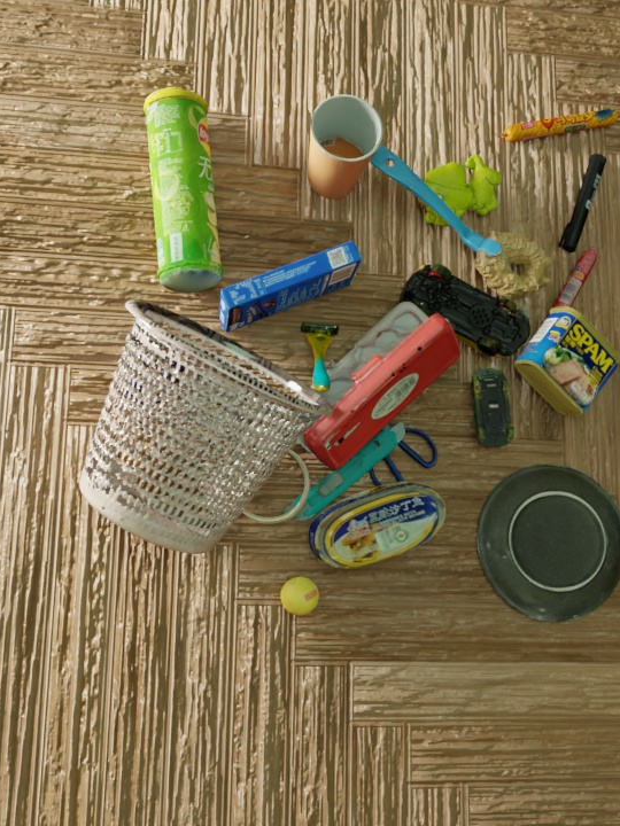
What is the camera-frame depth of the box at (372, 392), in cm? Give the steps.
Edges: (313, 453), (450, 324)
Real size parallel to the image plane ≈ 20.5 cm
Size in the image = √((450 - 313)² + (453 - 324)²) = 188 px
Focal length ≈ 1050 px
Depth = focal length · real size / size in the image = 1050 · 20.5 / 188 = 114.5 cm
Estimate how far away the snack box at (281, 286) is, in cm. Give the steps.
Edges: (218, 312), (360, 259)
Real size parallel to the image plane ≈ 16.6 cm
Size in the image = √((360 - 218)² + (312 - 259)²) = 152 px
Depth = focal length · real size / size in the image = 1050 · 16.6 / 152 = 114.7 cm
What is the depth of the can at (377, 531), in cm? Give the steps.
Edges: (308, 544), (445, 506)
Real size parallel to the image plane ≈ 15.1 cm
Size in the image = √((445 - 308)² + (544 - 506)²) = 142 px
Depth = focal length · real size / size in the image = 1050 · 15.1 / 142 = 111.7 cm
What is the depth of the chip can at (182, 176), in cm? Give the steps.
Edges: (173, 87), (191, 292)
Real size parallel to the image plane ≈ 22.9 cm
Size in the image = √((191 - 173)² + (292 - 87)²) = 206 px
Depth = focal length · real size / size in the image = 1050 · 22.9 / 206 = 116.7 cm
